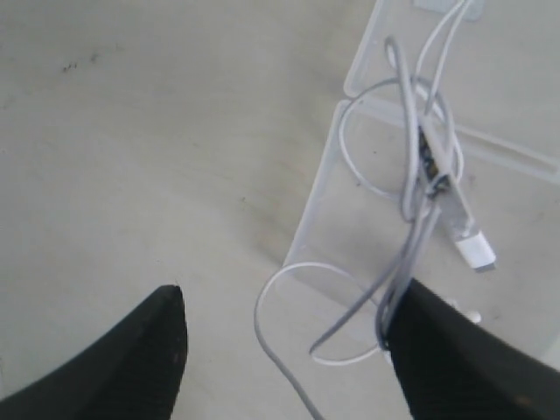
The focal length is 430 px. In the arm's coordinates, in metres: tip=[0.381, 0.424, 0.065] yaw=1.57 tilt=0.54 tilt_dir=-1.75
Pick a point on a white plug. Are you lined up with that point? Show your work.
White plug: pixel (474, 252)
Going straight down, the gripper lands at: (375, 229)
Error right in the picture ≈ 0.040 m
Error up in the picture ≈ -0.002 m
Picture right, in the arm's axes = (cos(yaw), sin(yaw)) = (cos(1.57), sin(1.57)) = (0.001, 1.000)
Picture up, in the arm's axes = (-sin(yaw), cos(yaw)) = (-1.000, 0.001)
Move = error right × picture right + error up × picture up = 0.040 × (0.001, 1.000) + (-0.002) × (-1.000, 0.001) = (0.002, 0.040) m
Target = tip + move = (0.381, 0.424) + (0.002, 0.040) = (0.383, 0.464) m
Length of the move = √(0.002² + 0.040²) = 0.040 m
Lined up (within 0.02 m)? 0.040 ≥ 0.02, so no
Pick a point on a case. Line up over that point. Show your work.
Case: pixel (341, 184)
Going straight down, the gripper lands at: (375, 229)
Error right in the picture ≈ -0.017 m
Error up in the picture ≈ 0.017 m
Picture right, in the arm's axes = (cos(yaw), sin(yaw)) = (cos(1.57), sin(1.57)) = (0.001, 1.000)
Picture up, in the arm's axes = (-sin(yaw), cos(yaw)) = (-1.000, 0.001)
Move = error right × picture right + error up × picture up = -0.017 × (0.001, 1.000) + 0.017 × (-1.000, 0.001) = (-0.017, -0.017) m
Target = tip + move = (0.381, 0.424) + (-0.017, -0.017) = (0.364, 0.407) m
Length of the move = √((-0.017)² + (-0.017)²) = 0.024 m
Lined up to begin with (within 0.02 m)? 0.024 ≥ 0.02, so no
